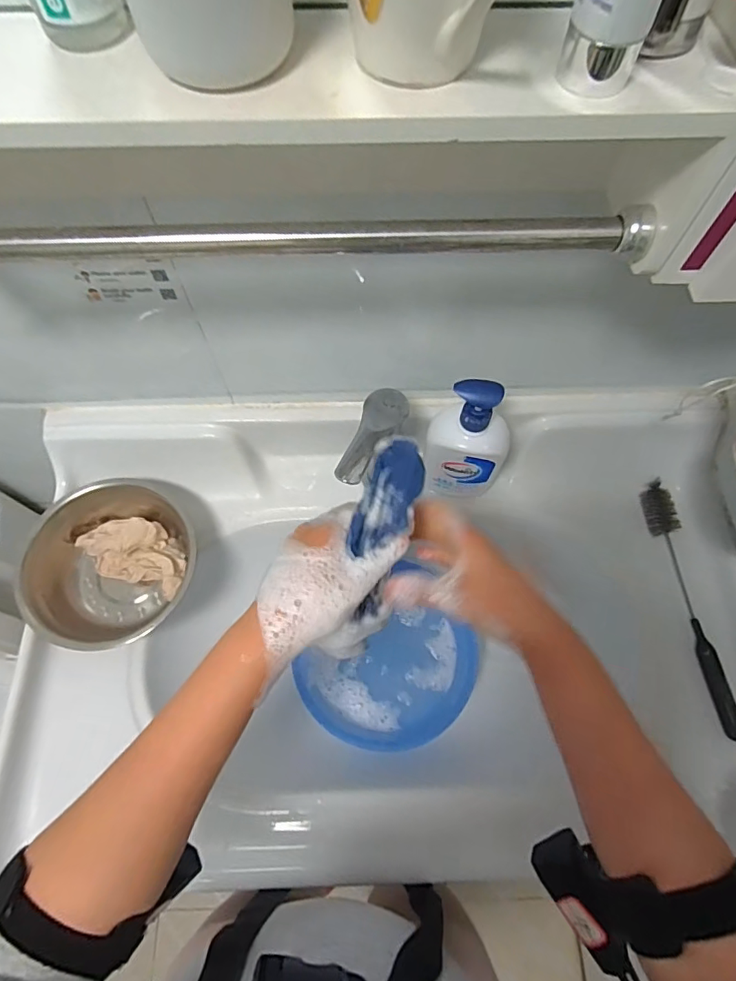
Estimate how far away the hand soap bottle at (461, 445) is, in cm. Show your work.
Endpoints: (467, 379), (467, 496)
Real size ≈ 13.3 cm
Size in pixels = 496 - 379 = 117 px
Focal length ≈ 500 px
Distance from the camera = focal length · real size / size in pixels = 500 · 13.3 / 117 = 56.8 cm
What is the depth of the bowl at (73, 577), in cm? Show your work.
Endpoints: (19, 566), (194, 566)
Real size ≈ 20.6 cm
Size in pixels = 194 - 19 = 175 px
Distance from the camera = focal length · real size / size in pixels = 500 · 20.6 / 175 = 58.9 cm
